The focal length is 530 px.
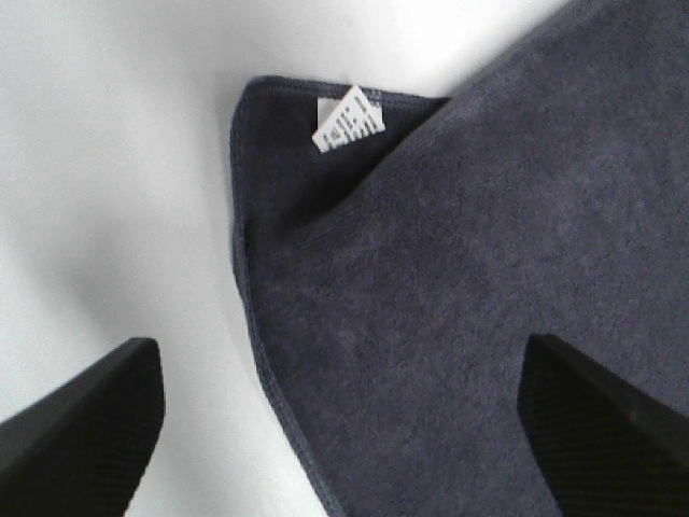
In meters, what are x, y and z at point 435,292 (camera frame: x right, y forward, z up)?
(0.039, 0.225, -0.024)

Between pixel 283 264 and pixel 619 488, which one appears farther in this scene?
pixel 283 264

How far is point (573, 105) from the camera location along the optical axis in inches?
9.17

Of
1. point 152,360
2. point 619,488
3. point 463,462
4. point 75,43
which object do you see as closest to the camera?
point 619,488

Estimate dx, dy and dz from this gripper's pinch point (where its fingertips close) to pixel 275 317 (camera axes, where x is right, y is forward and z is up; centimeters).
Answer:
(-2.7, 8.9, -0.1)

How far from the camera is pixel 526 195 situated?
230mm

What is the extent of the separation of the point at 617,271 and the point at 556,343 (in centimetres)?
15.5

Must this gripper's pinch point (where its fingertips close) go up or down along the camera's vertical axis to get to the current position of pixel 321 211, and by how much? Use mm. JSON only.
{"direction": "up", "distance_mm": 41}

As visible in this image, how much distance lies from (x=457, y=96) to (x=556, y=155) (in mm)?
53

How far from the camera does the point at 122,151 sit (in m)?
0.19

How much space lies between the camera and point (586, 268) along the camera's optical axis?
241mm

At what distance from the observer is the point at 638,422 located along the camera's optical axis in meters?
0.08

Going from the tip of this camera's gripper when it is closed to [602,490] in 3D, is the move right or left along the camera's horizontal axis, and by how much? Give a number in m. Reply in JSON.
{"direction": "right", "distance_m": 0.044}

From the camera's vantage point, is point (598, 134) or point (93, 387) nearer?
point (93, 387)

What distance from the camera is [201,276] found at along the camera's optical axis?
203mm

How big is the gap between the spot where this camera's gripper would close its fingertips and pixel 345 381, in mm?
103

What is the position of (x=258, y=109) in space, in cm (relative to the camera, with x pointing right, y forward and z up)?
(-3.1, 20.0, 4.7)

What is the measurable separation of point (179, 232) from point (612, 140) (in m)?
0.19

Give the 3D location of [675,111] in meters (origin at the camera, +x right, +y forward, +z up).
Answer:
(0.155, 0.250, 0.057)

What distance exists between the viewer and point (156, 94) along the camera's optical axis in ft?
0.63

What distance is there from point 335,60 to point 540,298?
136 mm

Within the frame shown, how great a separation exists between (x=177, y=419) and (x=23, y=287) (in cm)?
7.4

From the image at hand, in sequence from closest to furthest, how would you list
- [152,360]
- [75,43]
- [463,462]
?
[152,360] < [75,43] < [463,462]

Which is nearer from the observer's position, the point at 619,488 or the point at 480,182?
the point at 619,488

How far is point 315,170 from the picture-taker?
8.09 inches

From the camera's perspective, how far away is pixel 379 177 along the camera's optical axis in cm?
21.3

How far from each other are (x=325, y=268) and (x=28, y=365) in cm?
11.2
